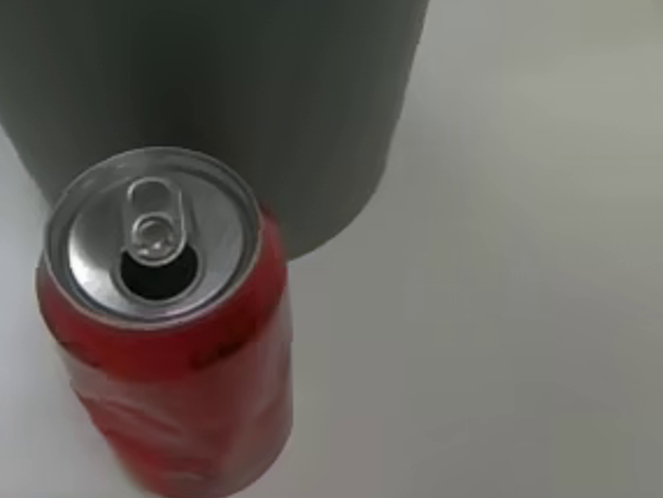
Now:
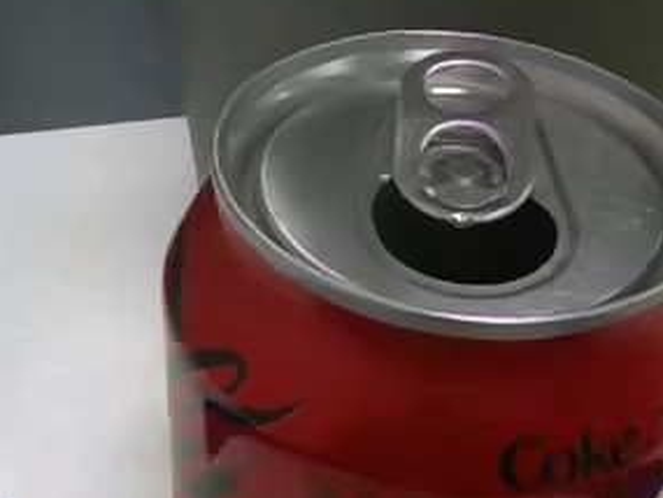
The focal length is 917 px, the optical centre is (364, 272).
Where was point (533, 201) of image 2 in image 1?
[187, 245]
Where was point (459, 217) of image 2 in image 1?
[157, 263]
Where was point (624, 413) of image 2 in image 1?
[237, 328]
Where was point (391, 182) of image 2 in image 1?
[126, 252]
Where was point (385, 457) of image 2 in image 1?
[150, 369]
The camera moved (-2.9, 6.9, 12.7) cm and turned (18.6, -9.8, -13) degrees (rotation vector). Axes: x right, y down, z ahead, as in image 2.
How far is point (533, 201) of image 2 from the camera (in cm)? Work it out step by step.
In image 1: (187, 245)
Lens distortion: small
Corrected for the turn = (187, 245) rotated by (-18.6, 9.8, 13) degrees = (319, 524)
Parallax in y = 524 - 201 = 323 px
Pixels from centre = 524 - 272 = 252 px
Depth = (focal length * move down - pixels from centre * move ahead) / parallax = (917 * 6.9 - 252 * 12.7) / 323 = (6327.3 - 3200.4) / 323 = 3126.9 / 323 = 9.7 cm
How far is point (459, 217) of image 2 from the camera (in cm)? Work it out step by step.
In image 1: (157, 263)
Lens distortion: small
Corrected for the turn = (157, 263) rotated by (-18.6, 9.8, 13) degrees = (285, 535)
Parallax in y = 535 - 217 = 318 px
Pixels from centre = 535 - 272 = 263 px
Depth = (focal length * move down - pixels from centre * move ahead) / parallax = (917 * 6.9 - 263 * 12.7) / 318 = (6327.3 - 3340.1) / 318 = 2987.2 / 318 = 9.4 cm
